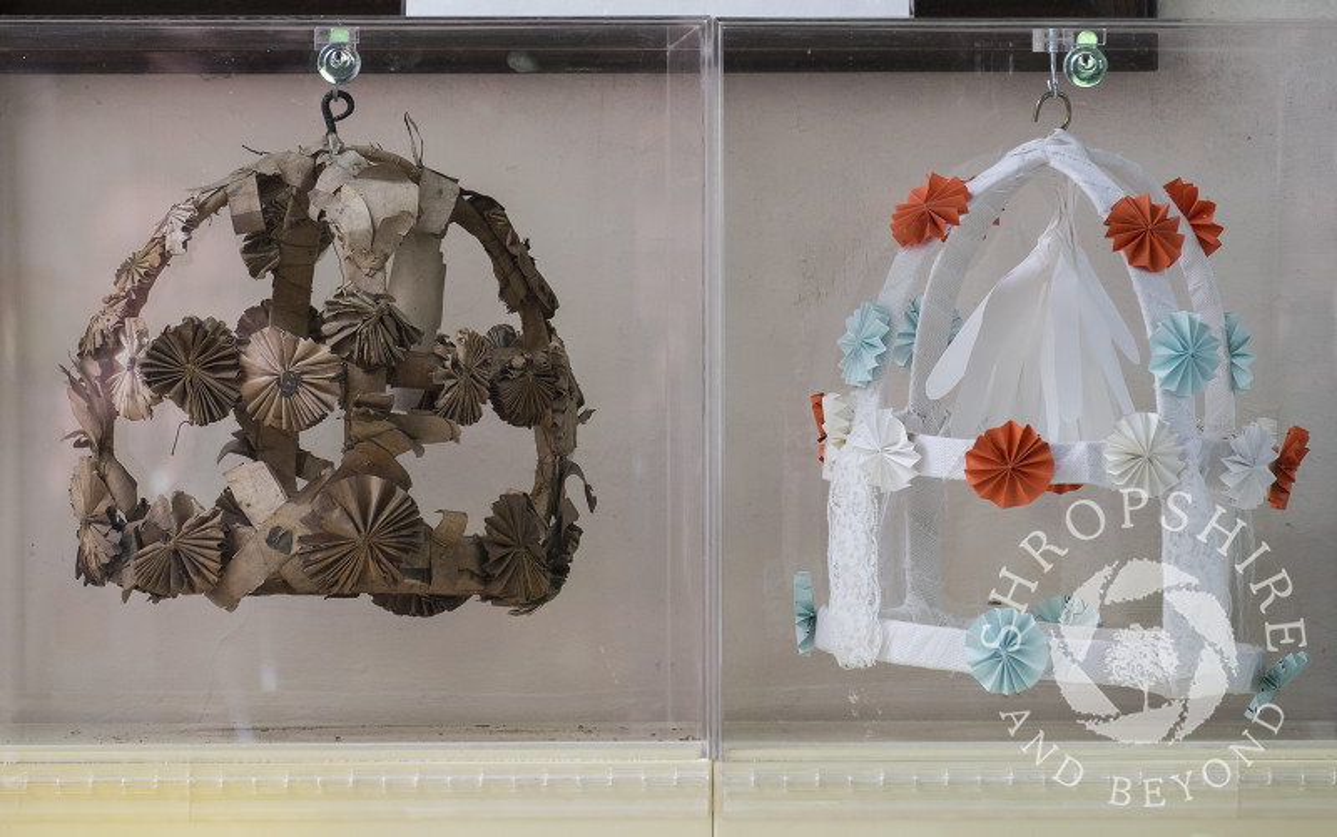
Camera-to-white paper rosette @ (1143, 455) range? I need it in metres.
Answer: 1.22 m
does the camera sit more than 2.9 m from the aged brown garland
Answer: no
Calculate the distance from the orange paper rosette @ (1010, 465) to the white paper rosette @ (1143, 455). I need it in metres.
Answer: 0.08 m
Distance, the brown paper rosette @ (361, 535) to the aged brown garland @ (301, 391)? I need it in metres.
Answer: 0.10 m
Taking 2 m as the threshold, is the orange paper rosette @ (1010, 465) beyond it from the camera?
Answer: no
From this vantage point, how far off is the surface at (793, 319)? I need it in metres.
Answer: 1.40 m
